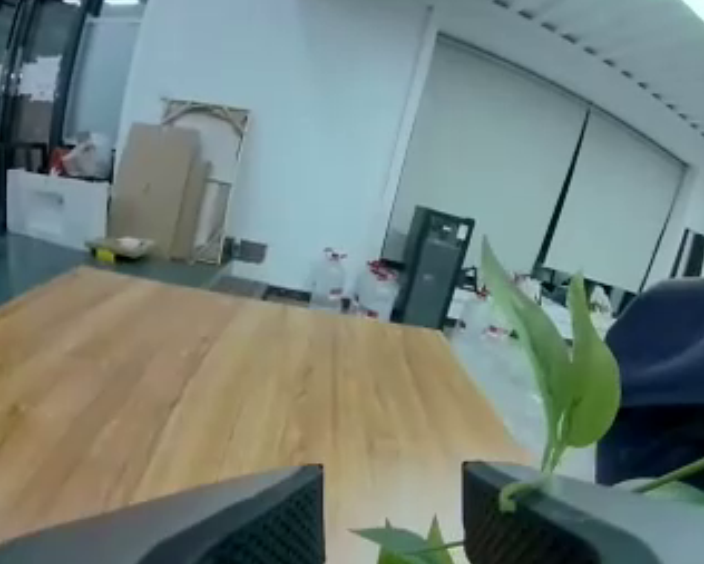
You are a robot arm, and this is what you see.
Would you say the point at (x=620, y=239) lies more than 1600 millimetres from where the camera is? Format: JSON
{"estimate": true}
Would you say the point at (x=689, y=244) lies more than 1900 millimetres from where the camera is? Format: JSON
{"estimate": true}
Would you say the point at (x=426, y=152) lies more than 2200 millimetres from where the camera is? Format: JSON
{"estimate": true}
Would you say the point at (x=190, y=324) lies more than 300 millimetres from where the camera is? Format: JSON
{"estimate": true}
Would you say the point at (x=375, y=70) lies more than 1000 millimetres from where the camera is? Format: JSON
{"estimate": true}
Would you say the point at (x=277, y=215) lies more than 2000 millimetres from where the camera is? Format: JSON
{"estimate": true}
